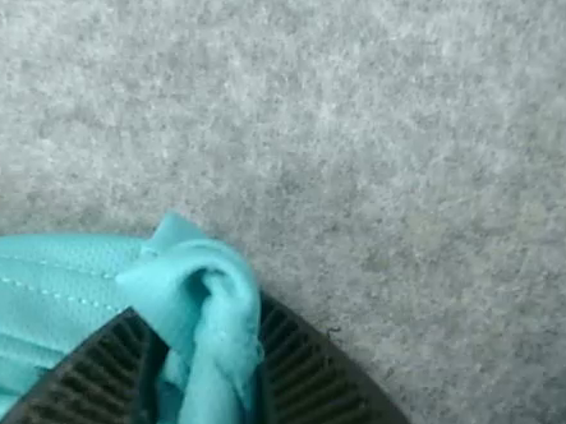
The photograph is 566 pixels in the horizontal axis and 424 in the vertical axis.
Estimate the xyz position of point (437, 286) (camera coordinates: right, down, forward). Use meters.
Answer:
(0.035, 0.017, 0.133)

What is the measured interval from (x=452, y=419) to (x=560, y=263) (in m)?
0.043

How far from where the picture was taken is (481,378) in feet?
0.443

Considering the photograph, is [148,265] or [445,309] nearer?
[148,265]

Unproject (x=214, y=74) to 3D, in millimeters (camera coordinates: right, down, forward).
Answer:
(-15, -30, 127)

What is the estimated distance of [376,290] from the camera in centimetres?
13.2

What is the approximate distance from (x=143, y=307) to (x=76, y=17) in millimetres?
65

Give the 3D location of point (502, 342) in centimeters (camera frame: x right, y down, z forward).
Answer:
(4.9, 3.0, 13.5)

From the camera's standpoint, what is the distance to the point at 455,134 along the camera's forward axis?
13.2cm

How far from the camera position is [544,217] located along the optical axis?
0.441ft

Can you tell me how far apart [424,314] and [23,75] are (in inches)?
4.07

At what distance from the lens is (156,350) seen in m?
0.111

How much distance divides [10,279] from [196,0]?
0.071m

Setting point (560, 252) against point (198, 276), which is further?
point (560, 252)

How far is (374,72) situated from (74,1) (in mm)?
67

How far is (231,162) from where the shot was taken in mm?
129

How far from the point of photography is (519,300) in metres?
0.135

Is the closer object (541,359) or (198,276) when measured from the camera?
(198,276)

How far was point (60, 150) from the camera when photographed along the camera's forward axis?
0.412ft

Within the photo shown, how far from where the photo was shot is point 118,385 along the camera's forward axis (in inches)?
3.78

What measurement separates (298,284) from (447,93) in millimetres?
53
